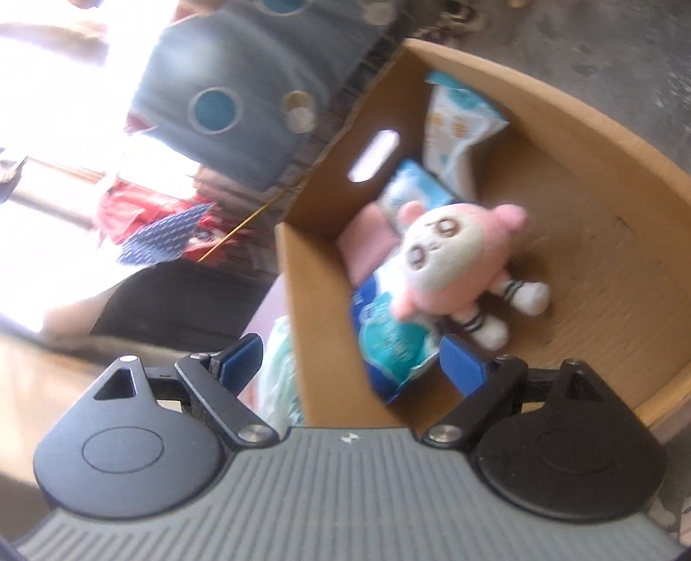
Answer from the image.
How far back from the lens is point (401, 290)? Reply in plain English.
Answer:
Point (401, 290) sits 0.26 m from the camera.
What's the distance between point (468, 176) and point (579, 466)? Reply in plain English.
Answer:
Point (468, 176) and point (579, 466) sit about 0.28 m from each other.
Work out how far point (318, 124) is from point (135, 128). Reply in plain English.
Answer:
Point (318, 124) and point (135, 128) sit about 0.85 m from each other.
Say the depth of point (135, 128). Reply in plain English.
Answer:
From where the picture was taken, point (135, 128) is about 1.09 m away.
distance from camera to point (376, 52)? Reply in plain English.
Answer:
The distance between the lens and point (376, 52) is 1.17 m.
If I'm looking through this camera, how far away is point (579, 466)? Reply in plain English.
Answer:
In camera coordinates, point (579, 466) has a depth of 0.04 m.
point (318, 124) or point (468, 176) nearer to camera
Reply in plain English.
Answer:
For point (318, 124) versus point (468, 176), closer to the camera is point (468, 176).
